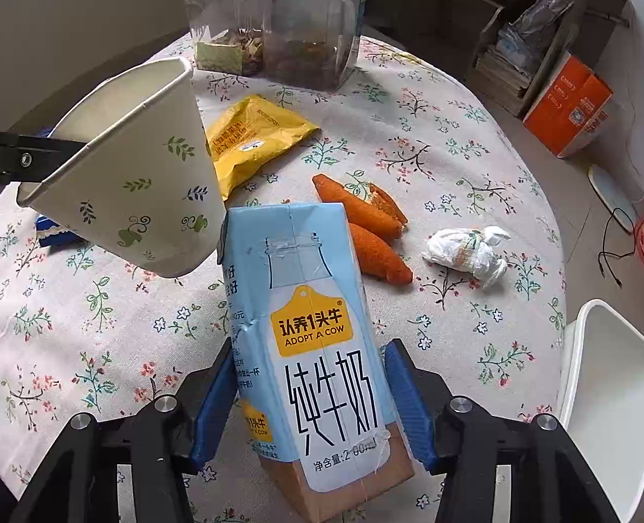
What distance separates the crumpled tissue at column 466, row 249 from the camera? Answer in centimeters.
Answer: 19.0 centimeters.
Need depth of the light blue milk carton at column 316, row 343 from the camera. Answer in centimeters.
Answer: 9.9 centimeters.
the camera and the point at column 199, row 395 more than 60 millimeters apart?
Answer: Yes.
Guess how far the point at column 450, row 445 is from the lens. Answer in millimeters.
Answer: 62 millimeters.
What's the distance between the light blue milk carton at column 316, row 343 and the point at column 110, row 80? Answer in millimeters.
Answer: 133 millimeters.
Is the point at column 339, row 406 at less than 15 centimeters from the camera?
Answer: Yes.
